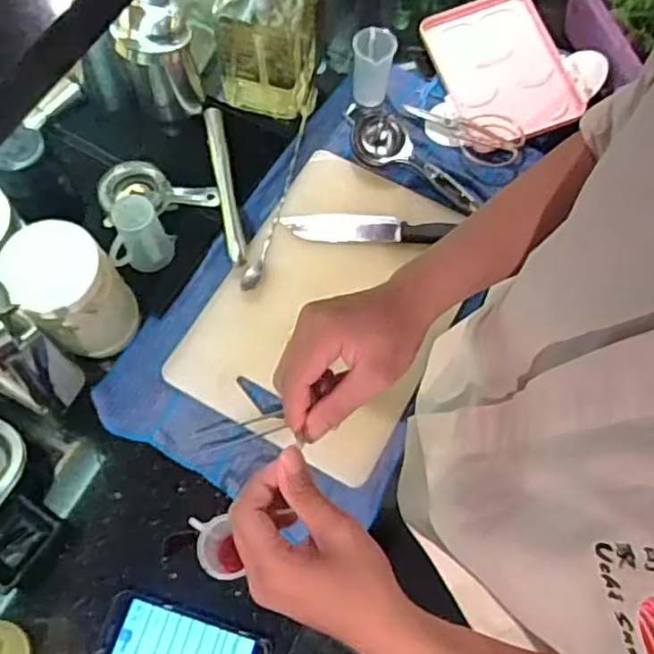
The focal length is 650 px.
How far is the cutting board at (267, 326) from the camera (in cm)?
72.7
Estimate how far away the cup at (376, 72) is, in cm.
81.8
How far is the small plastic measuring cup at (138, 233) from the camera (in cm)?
71.8
